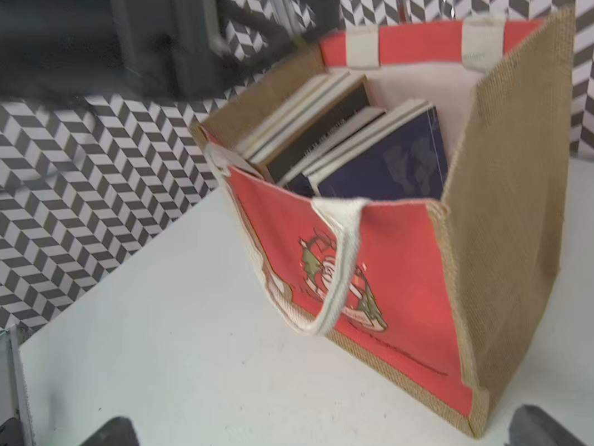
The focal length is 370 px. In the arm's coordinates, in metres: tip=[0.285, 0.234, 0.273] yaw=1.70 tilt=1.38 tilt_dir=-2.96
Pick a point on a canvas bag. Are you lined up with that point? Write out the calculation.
Canvas bag: at (505, 221)
Spot straight below the gripper: below the picture
Error right in the picture ≈ 0.112 m
Error up in the picture ≈ 0.140 m
Picture right, in the arm's axes = (cos(yaw), sin(yaw)) = (cos(1.70), sin(1.70)) = (-0.129, 0.992)
Picture up, in the arm's axes = (-sin(yaw), cos(yaw)) = (-0.992, -0.129)
Move = error right × picture right + error up × picture up = 0.112 × (-0.129, 0.992) + 0.140 × (-0.992, -0.129) = (-0.153, 0.093) m
Target = tip + move = (0.285, 0.234) + (-0.153, 0.093) = (0.132, 0.327) m
Distance to move = √((-0.153)² + 0.093²) = 0.179 m
Lined up (within 0.02 m)? 0.179 ≥ 0.02, so no
